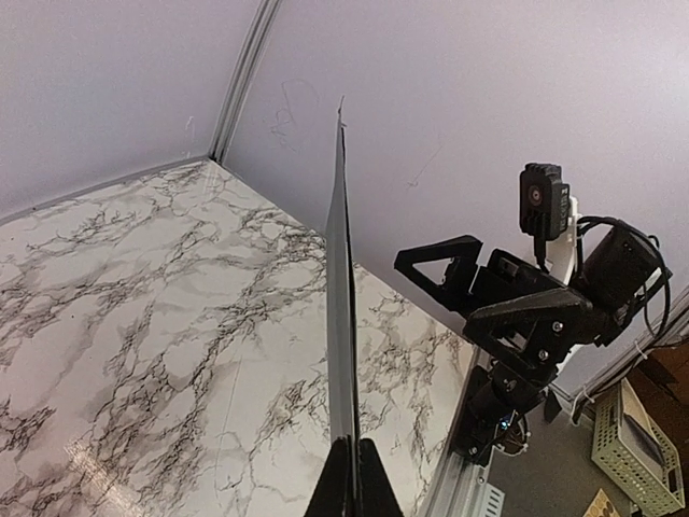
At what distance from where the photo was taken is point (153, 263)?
1.580 ft

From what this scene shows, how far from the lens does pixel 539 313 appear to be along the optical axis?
0.20 m

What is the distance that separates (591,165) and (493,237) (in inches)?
8.95

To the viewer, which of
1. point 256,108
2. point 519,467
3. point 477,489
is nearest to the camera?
point 477,489

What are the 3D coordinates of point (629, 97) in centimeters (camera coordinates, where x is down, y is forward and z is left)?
(-28.0, 43.6, -46.1)

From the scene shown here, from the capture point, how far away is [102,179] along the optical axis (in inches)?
22.25

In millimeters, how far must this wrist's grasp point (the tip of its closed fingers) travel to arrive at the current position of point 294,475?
315

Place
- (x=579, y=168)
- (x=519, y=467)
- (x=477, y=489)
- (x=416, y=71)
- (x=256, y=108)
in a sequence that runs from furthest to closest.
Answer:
1. (x=256, y=108)
2. (x=416, y=71)
3. (x=579, y=168)
4. (x=519, y=467)
5. (x=477, y=489)

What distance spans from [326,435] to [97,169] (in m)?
0.60

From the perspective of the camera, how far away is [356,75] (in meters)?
0.63

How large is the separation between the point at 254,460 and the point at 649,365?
7.138 ft

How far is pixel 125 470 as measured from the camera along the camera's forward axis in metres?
0.27

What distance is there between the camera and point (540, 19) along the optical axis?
0.45 m

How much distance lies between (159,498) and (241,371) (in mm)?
188

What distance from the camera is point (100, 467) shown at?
256 millimetres

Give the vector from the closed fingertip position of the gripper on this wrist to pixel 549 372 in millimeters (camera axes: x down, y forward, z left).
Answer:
(17, 116, -130)

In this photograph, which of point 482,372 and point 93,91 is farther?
point 482,372

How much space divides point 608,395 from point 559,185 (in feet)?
2.31

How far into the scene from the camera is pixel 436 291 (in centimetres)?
30.0

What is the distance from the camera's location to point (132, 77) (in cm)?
49.2

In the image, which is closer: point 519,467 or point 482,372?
point 519,467

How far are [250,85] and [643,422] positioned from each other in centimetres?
119.3

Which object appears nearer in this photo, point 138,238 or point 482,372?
point 138,238

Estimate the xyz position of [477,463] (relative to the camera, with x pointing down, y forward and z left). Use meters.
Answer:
(0.285, 0.452, -0.183)

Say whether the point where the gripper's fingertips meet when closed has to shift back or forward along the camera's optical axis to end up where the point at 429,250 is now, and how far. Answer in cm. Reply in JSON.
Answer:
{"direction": "forward", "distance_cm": 19.1}

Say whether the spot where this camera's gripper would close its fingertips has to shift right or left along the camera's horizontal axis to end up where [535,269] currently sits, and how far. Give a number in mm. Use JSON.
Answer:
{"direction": "right", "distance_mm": 139}

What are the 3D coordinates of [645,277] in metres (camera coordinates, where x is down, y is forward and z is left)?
(0.009, 0.218, -0.227)
